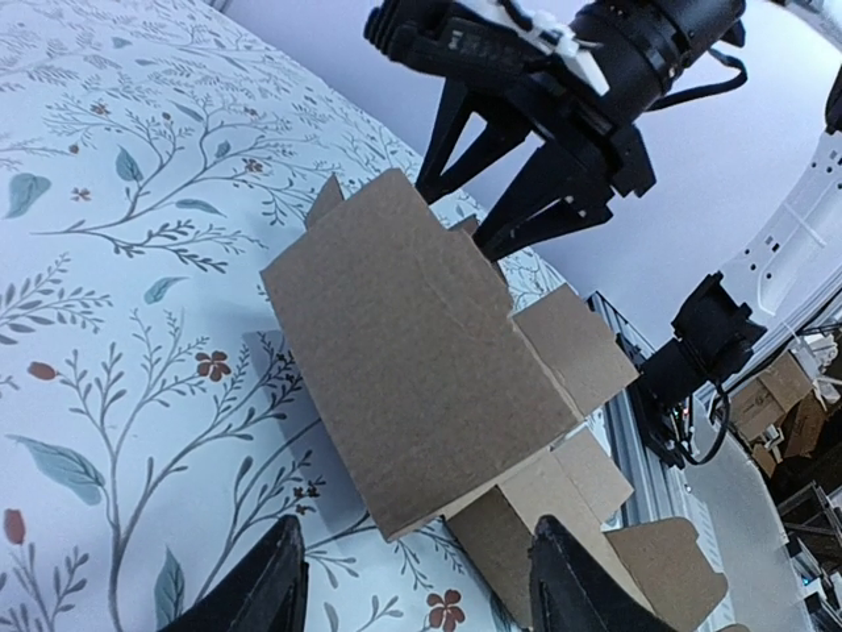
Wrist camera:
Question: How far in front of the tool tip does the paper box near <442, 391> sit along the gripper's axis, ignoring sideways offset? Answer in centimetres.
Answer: Looks like 3.3 centimetres.

